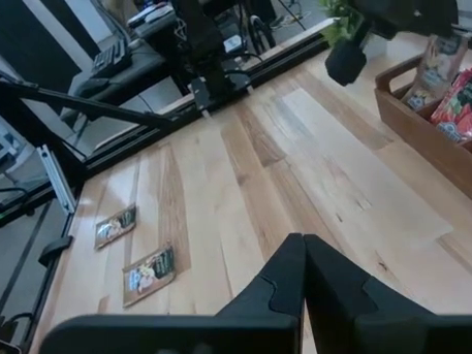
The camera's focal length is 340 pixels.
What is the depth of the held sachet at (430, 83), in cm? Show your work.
Actual size ≈ 8.6 cm
Edge pixels: (419, 111), (451, 35)
Size in pixels = sqrt((451 - 419)^2 + (111 - 35)^2) = 82 px
Depth = focal length * actual size / size in pixels = 340 * 8.6 / 82 = 35.7 cm
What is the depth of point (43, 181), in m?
0.76
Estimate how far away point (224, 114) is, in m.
0.69
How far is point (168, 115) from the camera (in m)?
0.75
